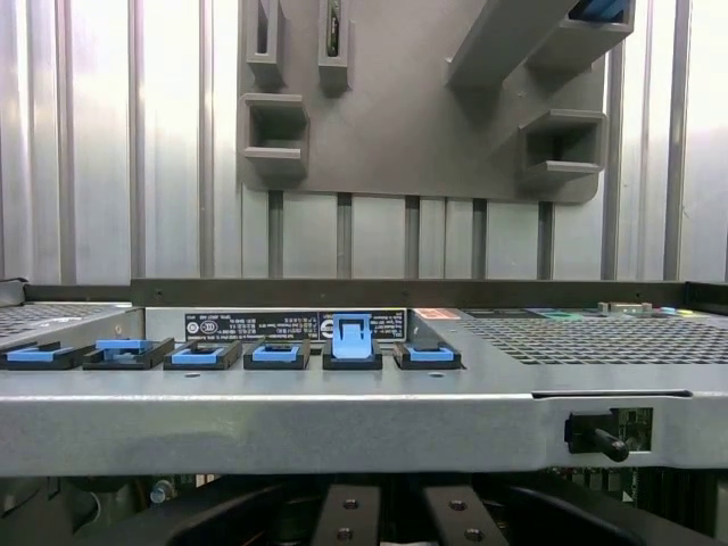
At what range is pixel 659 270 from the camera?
0.271m

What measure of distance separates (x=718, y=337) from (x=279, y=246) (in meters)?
0.210

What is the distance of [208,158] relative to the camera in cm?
25.7

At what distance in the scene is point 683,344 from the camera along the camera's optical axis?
6.02 inches

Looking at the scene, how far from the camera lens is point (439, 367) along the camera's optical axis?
11.5 centimetres

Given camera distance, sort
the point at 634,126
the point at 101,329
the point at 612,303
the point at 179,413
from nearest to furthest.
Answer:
the point at 179,413
the point at 101,329
the point at 612,303
the point at 634,126

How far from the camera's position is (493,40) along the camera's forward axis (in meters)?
0.203

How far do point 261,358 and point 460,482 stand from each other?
0.057 metres

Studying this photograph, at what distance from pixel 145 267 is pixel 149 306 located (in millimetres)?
28

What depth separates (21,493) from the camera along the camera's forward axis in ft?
0.518

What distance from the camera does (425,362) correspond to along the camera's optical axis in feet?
0.378

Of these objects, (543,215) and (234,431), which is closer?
(234,431)

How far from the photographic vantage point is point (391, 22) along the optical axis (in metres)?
0.252

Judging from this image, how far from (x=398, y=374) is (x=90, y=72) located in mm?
258

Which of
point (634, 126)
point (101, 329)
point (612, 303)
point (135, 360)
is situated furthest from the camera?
point (634, 126)

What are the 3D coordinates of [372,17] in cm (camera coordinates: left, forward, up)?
(-0.5, 25.2, 14.8)

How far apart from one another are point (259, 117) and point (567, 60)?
0.174 m

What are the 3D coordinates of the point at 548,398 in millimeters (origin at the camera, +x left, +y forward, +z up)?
(-40, 96, -26)

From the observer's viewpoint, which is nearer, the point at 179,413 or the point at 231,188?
the point at 179,413

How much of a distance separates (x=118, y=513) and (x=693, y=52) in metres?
0.414

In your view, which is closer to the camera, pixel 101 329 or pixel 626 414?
pixel 626 414

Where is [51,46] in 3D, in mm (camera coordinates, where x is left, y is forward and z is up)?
(175, 250, 131)

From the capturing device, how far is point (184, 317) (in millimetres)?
244
